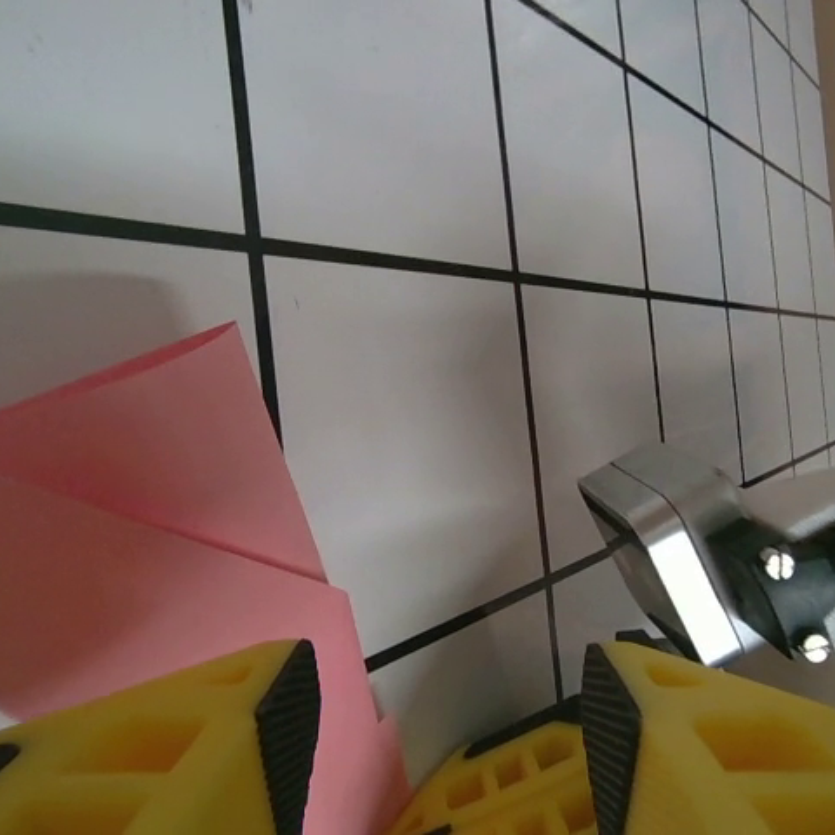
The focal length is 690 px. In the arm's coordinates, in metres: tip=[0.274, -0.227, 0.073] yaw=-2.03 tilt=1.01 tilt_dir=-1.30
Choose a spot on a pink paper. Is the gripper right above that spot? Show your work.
Pink paper: at (162, 439)
Spot straight below the gripper: (202, 626)
Gap right in the image: about -0.011 m
Gap up in the image: about 0.036 m
Image right, in the arm's axes = (cos(yaw), sin(yaw)) = (cos(-2.03), sin(-2.03)) = (-0.443, -0.896)
Image up, in the arm's axes = (-sin(yaw), cos(yaw)) = (0.896, -0.443)
Move = gap right * image right + gap up * image up = -0.011 * (-0.443, -0.896) + 0.036 * (0.896, -0.443) = (0.037, -0.006) m
New position = tip + move = (0.274, -0.227) + (0.037, -0.006) = (0.311, -0.233) m
Length of the move = sqrt(0.037^2 + (-0.006)^2) = 0.037 m
Lined up (within 0.02 m)? 0.037 >= 0.02, so no
